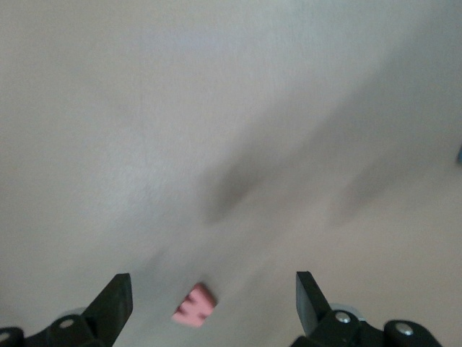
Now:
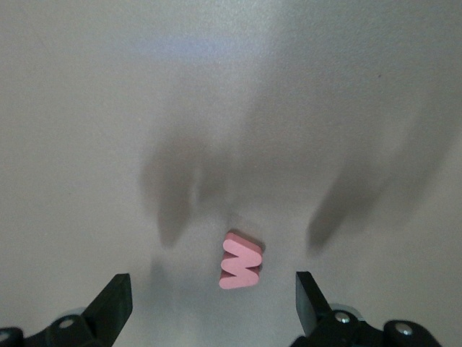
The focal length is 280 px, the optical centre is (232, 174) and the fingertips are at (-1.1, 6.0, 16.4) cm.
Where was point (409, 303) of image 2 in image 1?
out of view
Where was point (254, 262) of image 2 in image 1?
[206, 311]
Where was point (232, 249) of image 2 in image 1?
[196, 295]
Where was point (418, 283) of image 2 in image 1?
out of view
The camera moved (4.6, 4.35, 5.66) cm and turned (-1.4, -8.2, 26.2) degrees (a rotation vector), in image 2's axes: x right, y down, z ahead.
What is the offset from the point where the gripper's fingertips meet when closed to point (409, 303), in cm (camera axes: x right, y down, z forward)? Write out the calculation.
Match in image 1: out of view, so can't triangulate
Depth by eye ~ 17.3 cm
Right of the camera ~ 11.1 cm
Down from the camera ~ 8.1 cm
Offset = (right, down, depth) - fingertips = (11.1, 8.1, 17.3) - (-1.1, 6.0, 16.4) = (12.2, 2.1, 0.9) cm
Would the fingertips close on that exact spot? no
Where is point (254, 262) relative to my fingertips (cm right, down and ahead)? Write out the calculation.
Match in image 1: (206, 311)
Lens distortion: small
With the camera's turn undone = (206, 311) rotated by (1.4, 8.2, -26.2) degrees = (307, 293)
Parallax in x = 307 - 254 = 53 px
Pixels from centre = 307 - 232 = 75 px
Depth = (focal length * move right - pixels from centre * move ahead) / parallax = (280 * 4.6 - 75 * 5.66) / 53 = (1288 - 424.5) / 53 = 863.5 / 53 = 16.3 cm
Right of the camera = (x - centre x) * depth / focal length = (254 - 232) * 16.3 / 280 = 1.3 cm
Down from the camera = (y - centre y) * depth / focal length = (262 - 174) * 16.3 / 280 = 5.1 cm
Offset = (right, down, depth) - fingertips = (1.3, 5.1, 16.3) - (-1.1, 6.0, 16.4) = (2.4, -0.9, -0.1) cm
Would the fingertips close on that exact spot? maybe
